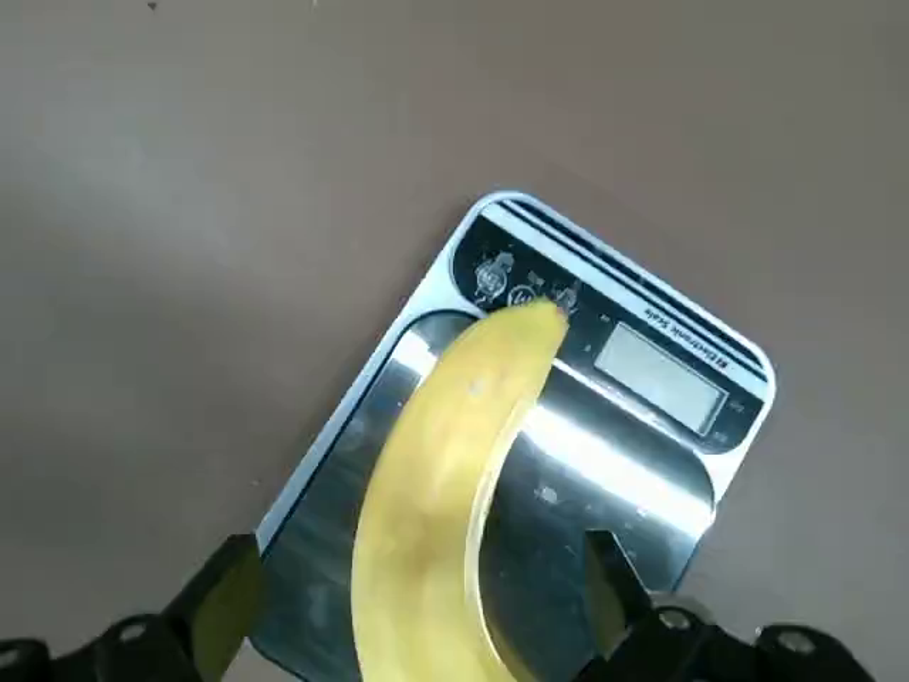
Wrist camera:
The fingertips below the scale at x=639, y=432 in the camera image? Yes.
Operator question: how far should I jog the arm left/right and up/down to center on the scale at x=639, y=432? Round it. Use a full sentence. Getting the TCP in line with the scale takes 8 centimeters to the right and 1 centimeter up.
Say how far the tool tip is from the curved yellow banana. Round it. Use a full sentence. The straight-line distance between the gripper tips and the curved yellow banana is 3 centimeters.
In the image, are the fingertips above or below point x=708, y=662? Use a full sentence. The fingertips appear above point x=708, y=662 in the image.
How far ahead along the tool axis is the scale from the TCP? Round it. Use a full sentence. Measured along the approach axis, the fingertips are short of the scale by 6 centimeters.
